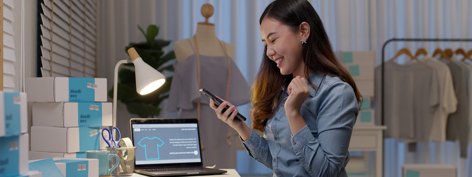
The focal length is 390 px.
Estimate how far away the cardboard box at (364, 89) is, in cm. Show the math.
Opposite edges: (355, 82), (374, 82)
Actual size across the line of sight ≈ 17.0 cm
Size in pixels = 374 - 355 = 19 px
Depth = focal length * actual size / size in pixels = 390 * 17.0 / 19 = 348.9 cm
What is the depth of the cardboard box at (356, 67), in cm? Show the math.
Opposite edges: (337, 55), (374, 55)
Actual size across the line of sight ≈ 32.8 cm
Size in pixels = 374 - 337 = 37 px
Depth = focal length * actual size / size in pixels = 390 * 32.8 / 37 = 345.7 cm
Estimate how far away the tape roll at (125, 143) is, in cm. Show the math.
Opposite edges: (118, 144), (132, 143)
Actual size across the line of sight ≈ 5.7 cm
Size in pixels = sqrt((132 - 118)^2 + (144 - 143)^2) = 14 px
Depth = focal length * actual size / size in pixels = 390 * 5.7 / 14 = 158.8 cm
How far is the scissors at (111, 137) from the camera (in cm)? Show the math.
Opposite edges: (112, 126), (112, 147)
Actual size across the line of sight ≈ 8.0 cm
Size in pixels = 147 - 126 = 21 px
Depth = focal length * actual size / size in pixels = 390 * 8.0 / 21 = 148.6 cm
